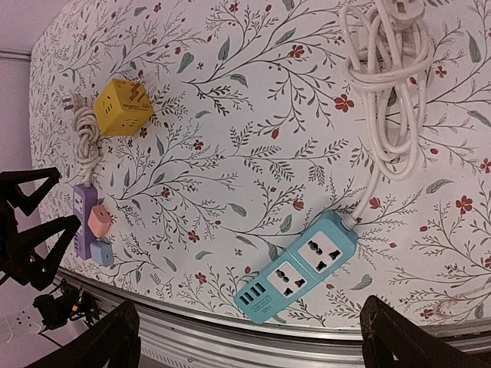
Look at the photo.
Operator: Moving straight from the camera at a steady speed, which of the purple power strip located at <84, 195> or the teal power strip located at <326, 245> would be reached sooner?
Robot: The teal power strip
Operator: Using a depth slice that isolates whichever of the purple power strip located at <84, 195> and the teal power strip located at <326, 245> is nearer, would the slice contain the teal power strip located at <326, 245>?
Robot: Yes
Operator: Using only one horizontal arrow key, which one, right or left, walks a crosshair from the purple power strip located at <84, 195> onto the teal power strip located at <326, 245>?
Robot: Right
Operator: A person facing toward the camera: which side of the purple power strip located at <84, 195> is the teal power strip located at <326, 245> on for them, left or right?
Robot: Left
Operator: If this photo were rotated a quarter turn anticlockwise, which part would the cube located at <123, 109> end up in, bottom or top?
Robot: Bottom
